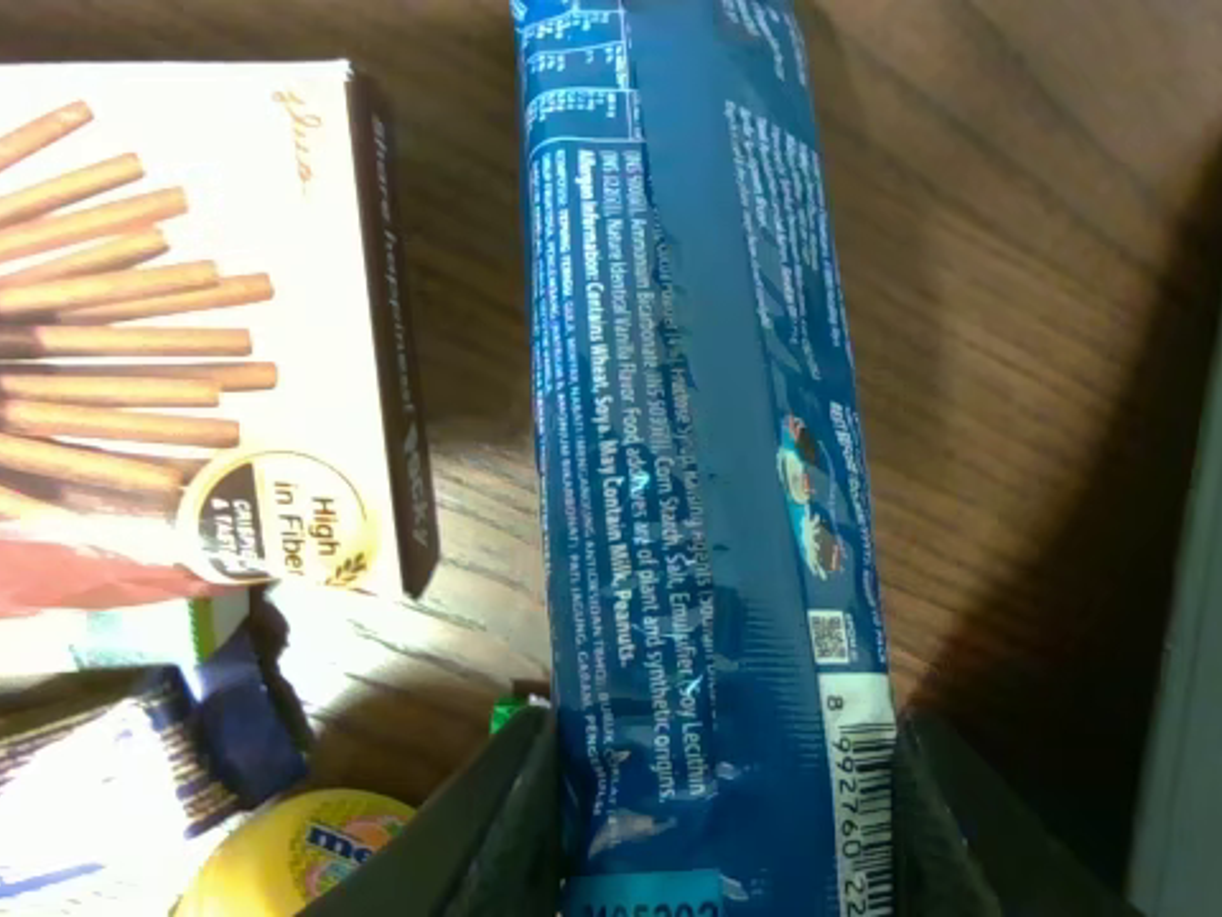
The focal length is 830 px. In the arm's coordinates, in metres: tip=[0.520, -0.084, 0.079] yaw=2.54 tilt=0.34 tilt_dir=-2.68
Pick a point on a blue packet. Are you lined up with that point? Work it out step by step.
Blue packet: at (716, 620)
Where the gripper would land: (710, 751)
Error right in the image ≈ -0.001 m
Error up in the image ≈ 0.019 m
Image right, in the arm's axes = (cos(yaw), sin(yaw)) = (cos(2.54), sin(2.54)) = (-0.824, 0.566)
Image up, in the arm's axes = (-sin(yaw), cos(yaw)) = (-0.566, -0.824)
Move = error right × image right + error up × image up = -0.001 × (-0.824, 0.566) + 0.019 × (-0.566, -0.824) = (-0.010, -0.016) m
Goal = tip + move = (0.520, -0.084) + (-0.010, -0.016) = (0.510, -0.100) m
Length of the move = √((-0.010)² + (-0.016)²) = 0.019 m
Lined up (within 0.02 m)? 0.019 < 0.02, so yes
